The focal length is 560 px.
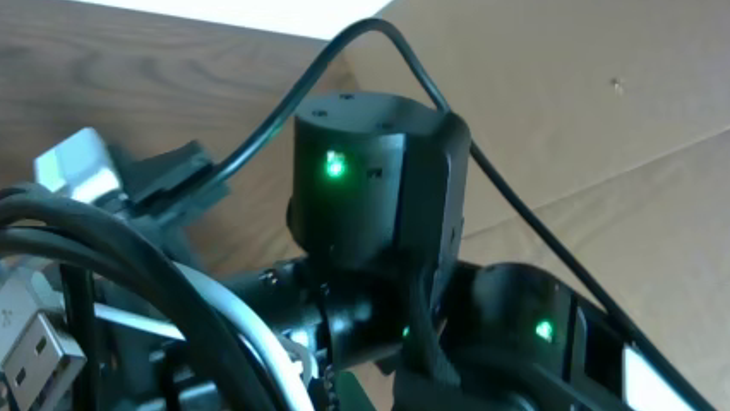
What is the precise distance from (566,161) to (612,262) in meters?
0.16

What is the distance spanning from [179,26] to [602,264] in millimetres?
678

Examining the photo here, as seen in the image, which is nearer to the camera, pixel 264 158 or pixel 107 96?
pixel 107 96

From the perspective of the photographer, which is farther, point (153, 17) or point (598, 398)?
point (153, 17)

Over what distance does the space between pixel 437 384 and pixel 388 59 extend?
819 mm

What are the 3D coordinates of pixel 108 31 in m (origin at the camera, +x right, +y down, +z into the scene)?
(-0.283, -0.193, 0.586)

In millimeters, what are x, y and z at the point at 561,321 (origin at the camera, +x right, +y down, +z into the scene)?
(81, 48, 242)

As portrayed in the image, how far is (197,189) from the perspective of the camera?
188mm

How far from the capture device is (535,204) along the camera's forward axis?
0.88 m

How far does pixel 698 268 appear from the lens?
78.9 cm

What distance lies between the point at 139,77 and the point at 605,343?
0.53m

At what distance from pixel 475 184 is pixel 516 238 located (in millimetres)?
108

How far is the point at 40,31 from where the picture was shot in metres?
0.51

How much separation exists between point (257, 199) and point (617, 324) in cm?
47.8

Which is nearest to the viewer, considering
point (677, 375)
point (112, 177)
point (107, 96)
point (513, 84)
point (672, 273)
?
point (112, 177)

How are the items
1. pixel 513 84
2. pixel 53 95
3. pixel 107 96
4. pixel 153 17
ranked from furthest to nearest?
1. pixel 513 84
2. pixel 153 17
3. pixel 107 96
4. pixel 53 95

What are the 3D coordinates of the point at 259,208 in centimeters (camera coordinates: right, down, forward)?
(-13.0, 0.3, 66.9)

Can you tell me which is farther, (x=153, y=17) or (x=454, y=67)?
(x=454, y=67)

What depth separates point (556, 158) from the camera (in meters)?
0.86

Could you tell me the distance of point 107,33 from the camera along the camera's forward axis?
1.911ft

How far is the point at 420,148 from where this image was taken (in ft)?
0.68

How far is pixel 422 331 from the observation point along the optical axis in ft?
0.73

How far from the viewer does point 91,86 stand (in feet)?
1.76
